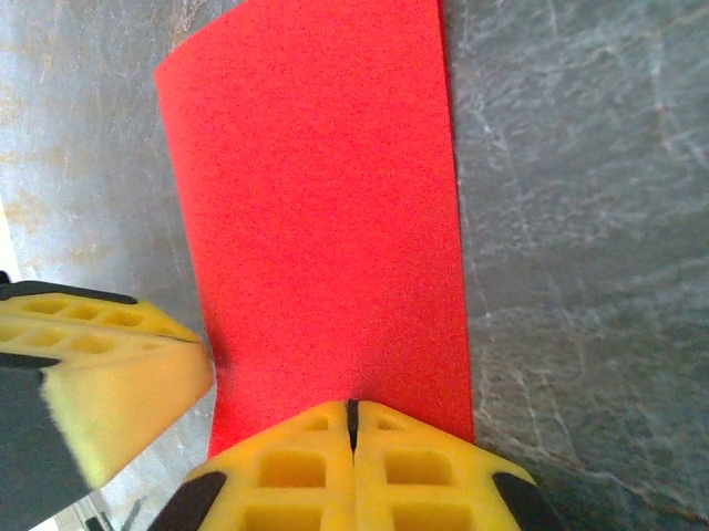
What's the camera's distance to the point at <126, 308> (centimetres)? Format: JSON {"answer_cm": 14.0}
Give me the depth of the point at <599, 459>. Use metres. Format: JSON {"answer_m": 0.059}
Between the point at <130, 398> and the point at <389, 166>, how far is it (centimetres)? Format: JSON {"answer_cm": 8.9}
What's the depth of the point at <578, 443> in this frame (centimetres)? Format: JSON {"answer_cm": 6.0}
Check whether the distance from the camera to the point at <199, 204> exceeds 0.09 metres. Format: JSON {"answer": true}
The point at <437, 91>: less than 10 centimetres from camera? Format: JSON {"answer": true}
